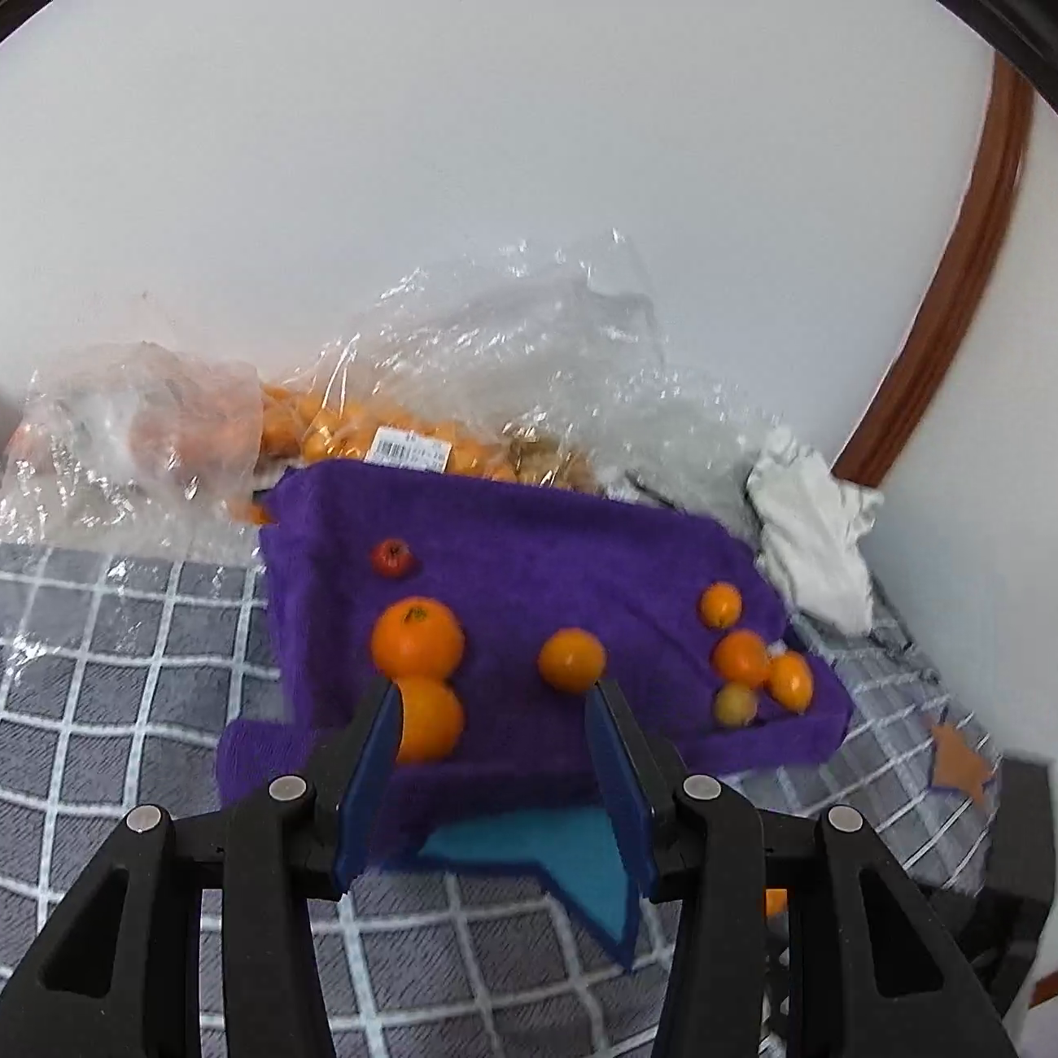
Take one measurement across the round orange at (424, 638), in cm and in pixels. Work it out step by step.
True size ≈ 4.3 cm
Edges: (371, 637), (464, 639)
Size in the image = √((464 - 371)² + (639 - 637)²) = 93 px
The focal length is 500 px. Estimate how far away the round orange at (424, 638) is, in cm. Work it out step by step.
Distance = focal length × true size / size in the image = 500 × 4.3 / 93 = 23.1 cm
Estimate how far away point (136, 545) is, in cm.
22.5
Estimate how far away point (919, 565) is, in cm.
51.6
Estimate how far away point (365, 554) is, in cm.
28.8
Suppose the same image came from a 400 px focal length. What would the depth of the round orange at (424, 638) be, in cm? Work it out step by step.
Distance = focal length × true size / size in the image = 400 × 4.3 / 93 = 18.5 cm
